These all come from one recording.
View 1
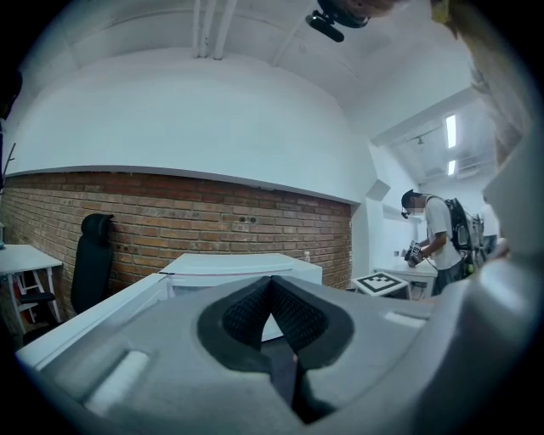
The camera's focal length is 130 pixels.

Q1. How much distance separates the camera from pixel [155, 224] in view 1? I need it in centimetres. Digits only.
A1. 60.0

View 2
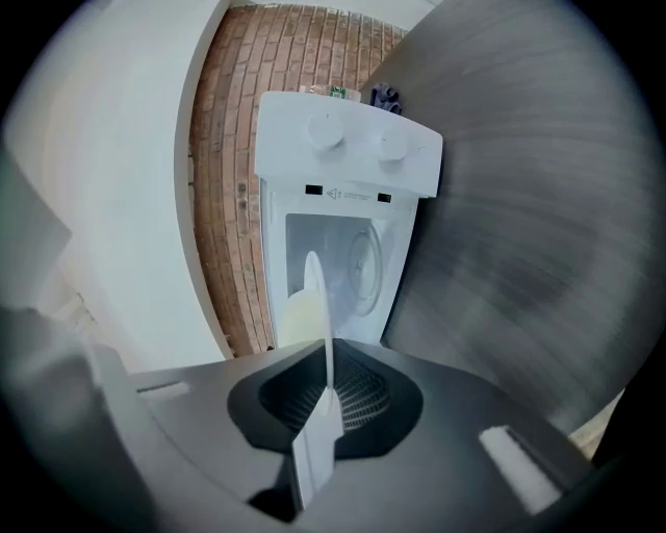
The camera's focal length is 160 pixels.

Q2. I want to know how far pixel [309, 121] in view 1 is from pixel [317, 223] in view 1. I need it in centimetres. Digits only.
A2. 95.8

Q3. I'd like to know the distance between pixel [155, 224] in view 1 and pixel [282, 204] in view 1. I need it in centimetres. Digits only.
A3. 85.2

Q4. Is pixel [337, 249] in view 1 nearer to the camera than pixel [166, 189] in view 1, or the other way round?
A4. pixel [166, 189] in view 1

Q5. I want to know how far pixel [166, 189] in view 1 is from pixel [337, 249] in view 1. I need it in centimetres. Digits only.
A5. 142.2

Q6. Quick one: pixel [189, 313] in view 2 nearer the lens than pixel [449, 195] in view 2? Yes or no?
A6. No.

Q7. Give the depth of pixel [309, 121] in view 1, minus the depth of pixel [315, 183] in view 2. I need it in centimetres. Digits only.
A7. 84.0

